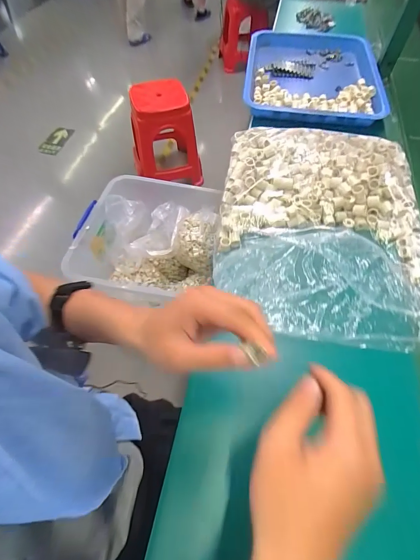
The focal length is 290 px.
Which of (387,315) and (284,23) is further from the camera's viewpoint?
(284,23)

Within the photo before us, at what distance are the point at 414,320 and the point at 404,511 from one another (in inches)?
9.61

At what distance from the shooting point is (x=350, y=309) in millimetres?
453

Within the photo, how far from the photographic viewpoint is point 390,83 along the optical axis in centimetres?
82.5

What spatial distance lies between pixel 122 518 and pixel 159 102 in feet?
4.935

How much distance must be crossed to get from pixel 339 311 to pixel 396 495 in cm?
23.5

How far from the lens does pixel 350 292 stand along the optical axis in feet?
1.522

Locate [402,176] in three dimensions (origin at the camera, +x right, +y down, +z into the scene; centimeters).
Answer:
(35.8, -19.3, 54.6)

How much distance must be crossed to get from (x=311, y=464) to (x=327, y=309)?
298 mm

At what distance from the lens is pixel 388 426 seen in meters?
0.381

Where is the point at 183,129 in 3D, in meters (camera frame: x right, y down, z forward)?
(-0.132, -0.761, 1.484)

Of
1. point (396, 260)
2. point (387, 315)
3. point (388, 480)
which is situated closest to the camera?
point (388, 480)

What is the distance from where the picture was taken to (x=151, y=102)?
53.37 inches

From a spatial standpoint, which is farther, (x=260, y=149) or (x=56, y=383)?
(x=260, y=149)

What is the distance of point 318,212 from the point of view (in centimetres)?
53.1

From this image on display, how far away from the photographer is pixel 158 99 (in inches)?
53.83

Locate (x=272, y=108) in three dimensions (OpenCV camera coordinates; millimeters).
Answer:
(146, -400, 686)

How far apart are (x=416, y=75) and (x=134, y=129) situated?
1.153m

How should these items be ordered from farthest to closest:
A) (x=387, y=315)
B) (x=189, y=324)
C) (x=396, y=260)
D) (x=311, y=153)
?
(x=311, y=153) > (x=396, y=260) > (x=387, y=315) > (x=189, y=324)

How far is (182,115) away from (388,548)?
154.5 centimetres

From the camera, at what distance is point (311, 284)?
48.1 centimetres

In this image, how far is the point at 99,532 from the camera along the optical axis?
343 mm

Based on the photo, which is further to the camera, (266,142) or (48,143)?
(48,143)
